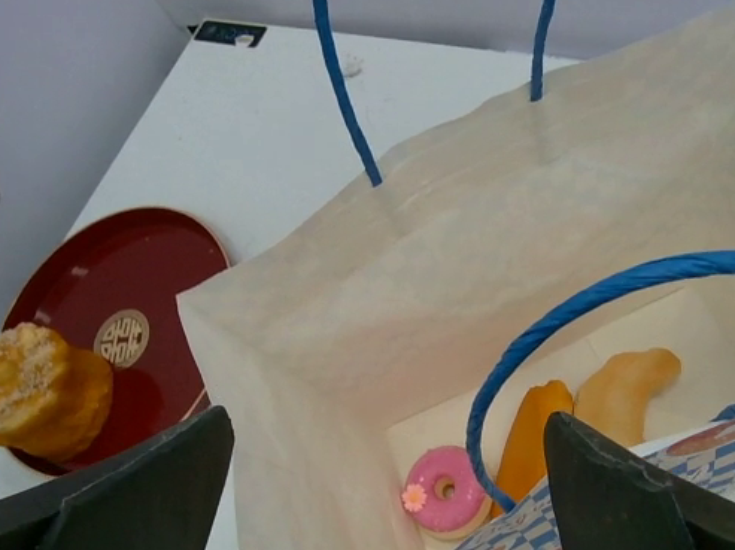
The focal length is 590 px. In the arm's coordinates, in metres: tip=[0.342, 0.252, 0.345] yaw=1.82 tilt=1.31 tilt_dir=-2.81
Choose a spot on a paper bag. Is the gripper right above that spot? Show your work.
Paper bag: pixel (726, 133)
Where the gripper would land: (529, 547)
Offset right in the picture ≈ 0.135 m
Offset up in the picture ≈ 0.180 m
Picture right, in the arm's axes = (cos(yaw), sin(yaw)) = (cos(1.82), sin(1.82)) = (-0.247, 0.969)
Picture up, in the arm's axes = (-sin(yaw), cos(yaw)) = (-0.969, -0.247)
Move = offset right × picture right + offset up × picture up = 0.135 × (-0.247, 0.969) + 0.180 × (-0.969, -0.247) = (-0.208, 0.086) m
Goal = tip + move = (0.342, 0.252) + (-0.208, 0.086) = (0.134, 0.338) m
Distance to move = √((-0.208)² + 0.086²) = 0.225 m
Lined up (within 0.02 m)? 0.225 ≥ 0.02, so no
